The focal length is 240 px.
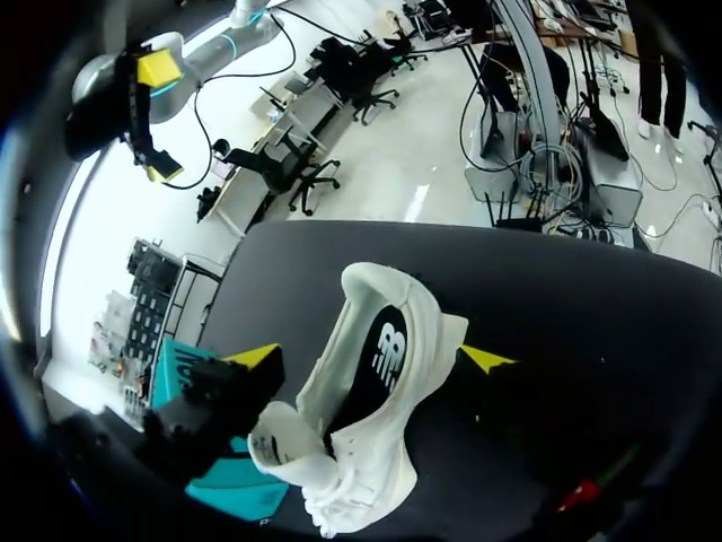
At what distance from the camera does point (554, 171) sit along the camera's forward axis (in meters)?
0.680

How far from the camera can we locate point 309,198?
229.9cm

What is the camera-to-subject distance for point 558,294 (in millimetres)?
162

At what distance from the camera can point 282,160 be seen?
6.587 ft

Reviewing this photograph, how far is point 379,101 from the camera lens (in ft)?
7.432

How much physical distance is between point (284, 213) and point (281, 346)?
8.128ft

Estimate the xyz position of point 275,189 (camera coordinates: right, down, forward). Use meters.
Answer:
(-0.767, -0.665, 1.882)

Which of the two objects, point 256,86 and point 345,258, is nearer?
point 345,258

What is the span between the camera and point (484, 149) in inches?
30.01

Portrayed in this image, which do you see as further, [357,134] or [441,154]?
[357,134]

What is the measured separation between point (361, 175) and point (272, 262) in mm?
1610

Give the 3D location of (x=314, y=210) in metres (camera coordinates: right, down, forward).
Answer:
(-0.464, -0.511, 2.119)

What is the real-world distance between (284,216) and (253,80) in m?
2.179

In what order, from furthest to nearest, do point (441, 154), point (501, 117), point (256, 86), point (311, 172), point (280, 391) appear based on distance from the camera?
point (256, 86)
point (311, 172)
point (441, 154)
point (501, 117)
point (280, 391)

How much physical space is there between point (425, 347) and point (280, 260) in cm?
40.3

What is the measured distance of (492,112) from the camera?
2.130 feet

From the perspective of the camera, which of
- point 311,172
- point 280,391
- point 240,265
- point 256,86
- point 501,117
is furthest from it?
point 256,86

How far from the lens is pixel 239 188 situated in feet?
8.859

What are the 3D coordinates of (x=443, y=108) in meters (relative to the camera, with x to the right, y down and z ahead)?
(0.706, -1.398, 1.697)

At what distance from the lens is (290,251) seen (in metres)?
0.475

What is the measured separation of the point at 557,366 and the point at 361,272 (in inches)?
7.34

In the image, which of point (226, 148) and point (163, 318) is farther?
point (163, 318)

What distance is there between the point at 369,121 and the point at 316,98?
4.572ft
